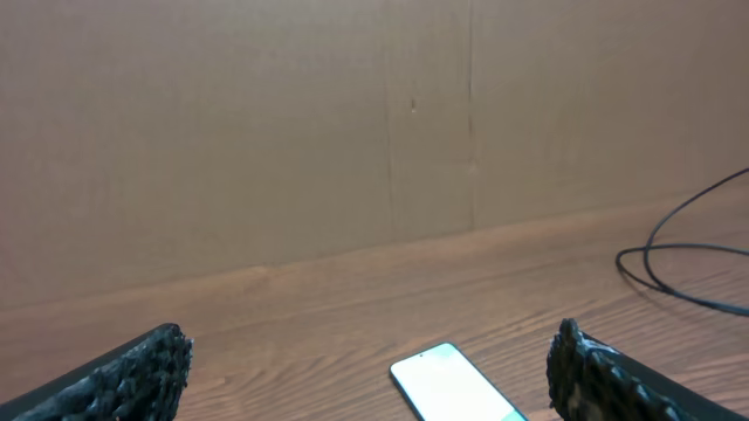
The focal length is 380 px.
**Question:** Vertical misalignment, gripper frame, to the phone: how much and which way in millimetres? Reply in plain English.
**Answer:** Roughly 226 mm down.

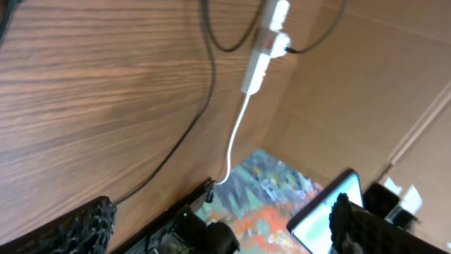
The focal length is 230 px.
**Question:** Vertical misalignment, gripper frame, to the phone: how much and which way in millimetres? Reply in plain English.
**Answer:** Roughly 90 mm down.

